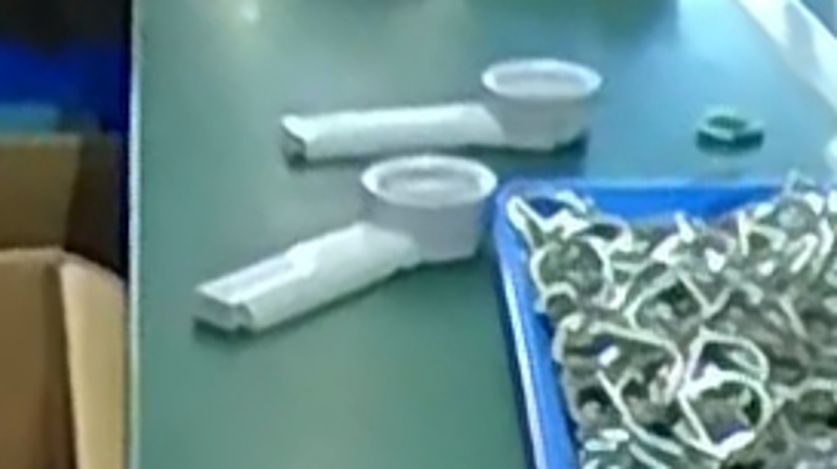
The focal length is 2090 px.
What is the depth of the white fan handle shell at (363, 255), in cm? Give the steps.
Opposite edges: (195, 293), (498, 184)
Physical size ≈ 14.9 cm
Apparent size = √((498 - 195)² + (293 - 184)²) = 322 px
Depth = focal length × physical size / apparent size = 2090 × 14.9 / 322 = 96.7 cm
